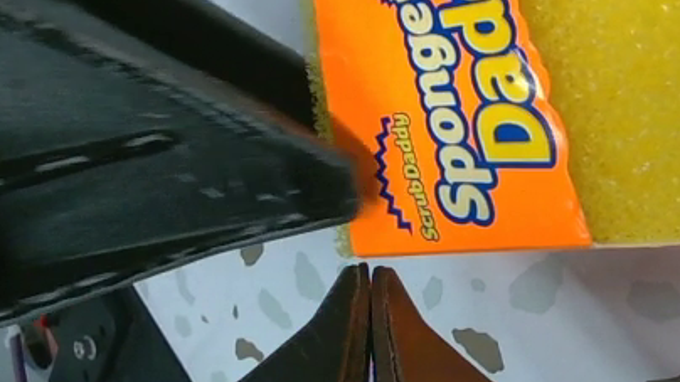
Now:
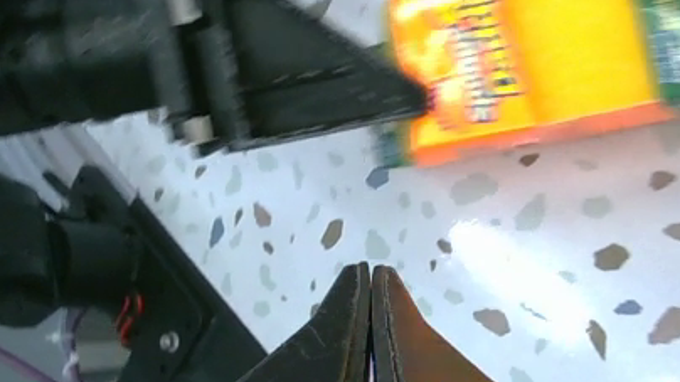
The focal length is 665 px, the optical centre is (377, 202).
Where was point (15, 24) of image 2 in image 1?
out of view
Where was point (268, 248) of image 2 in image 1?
hidden
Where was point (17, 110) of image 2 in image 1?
moved
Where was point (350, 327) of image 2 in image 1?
on the gripper
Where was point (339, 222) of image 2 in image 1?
hidden
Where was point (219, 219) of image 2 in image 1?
hidden
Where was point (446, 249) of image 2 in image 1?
hidden
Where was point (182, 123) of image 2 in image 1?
out of view
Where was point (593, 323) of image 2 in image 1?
out of view
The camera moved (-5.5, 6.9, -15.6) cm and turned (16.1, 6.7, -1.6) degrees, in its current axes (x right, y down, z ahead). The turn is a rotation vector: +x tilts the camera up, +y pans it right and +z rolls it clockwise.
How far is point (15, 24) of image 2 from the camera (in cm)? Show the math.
In image 1: out of view, so can't triangulate
Depth by eye ≈ 24.1 cm
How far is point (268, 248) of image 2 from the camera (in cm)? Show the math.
In image 1: hidden, so can't triangulate
Depth by eye ≈ 43.1 cm
